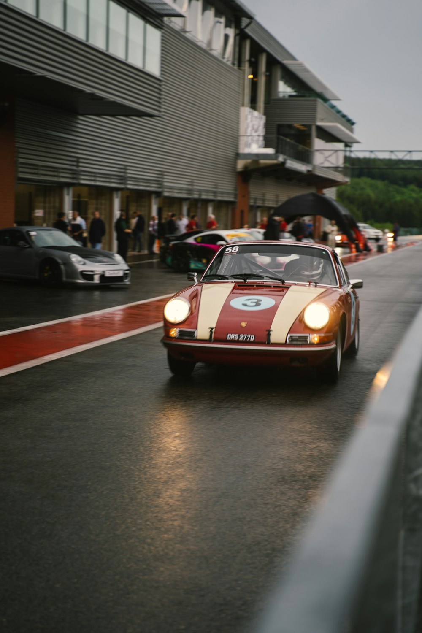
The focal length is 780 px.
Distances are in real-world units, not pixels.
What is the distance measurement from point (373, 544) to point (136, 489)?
11.1ft

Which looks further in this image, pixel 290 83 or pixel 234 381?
pixel 290 83

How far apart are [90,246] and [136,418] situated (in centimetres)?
2039

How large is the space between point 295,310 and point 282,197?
47.8 metres

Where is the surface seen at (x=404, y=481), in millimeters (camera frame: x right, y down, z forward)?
(584, 497, 2336)

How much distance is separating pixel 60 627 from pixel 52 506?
1.30 metres

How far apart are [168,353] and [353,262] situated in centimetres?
2291

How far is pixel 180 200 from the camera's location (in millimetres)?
35625

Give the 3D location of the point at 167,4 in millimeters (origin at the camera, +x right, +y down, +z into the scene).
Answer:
(-1432, -10316, 25656)

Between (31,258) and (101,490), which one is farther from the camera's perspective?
(31,258)

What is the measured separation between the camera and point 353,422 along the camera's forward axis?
230 inches

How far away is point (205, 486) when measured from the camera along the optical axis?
434 centimetres

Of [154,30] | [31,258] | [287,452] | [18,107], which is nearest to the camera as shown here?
[287,452]

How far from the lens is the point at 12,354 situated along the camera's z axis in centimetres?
859

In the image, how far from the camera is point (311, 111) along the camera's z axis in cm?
5309

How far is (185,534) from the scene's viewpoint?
11.9ft

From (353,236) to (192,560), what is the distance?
31.6m

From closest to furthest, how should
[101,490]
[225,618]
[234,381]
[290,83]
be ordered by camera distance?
1. [225,618]
2. [101,490]
3. [234,381]
4. [290,83]

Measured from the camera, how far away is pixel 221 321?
6910mm

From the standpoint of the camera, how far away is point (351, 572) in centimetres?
91

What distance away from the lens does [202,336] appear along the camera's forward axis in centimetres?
686

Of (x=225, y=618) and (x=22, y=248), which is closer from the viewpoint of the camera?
(x=225, y=618)

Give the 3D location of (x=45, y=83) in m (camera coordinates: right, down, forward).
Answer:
(-4.15, -5.86, 19.48)
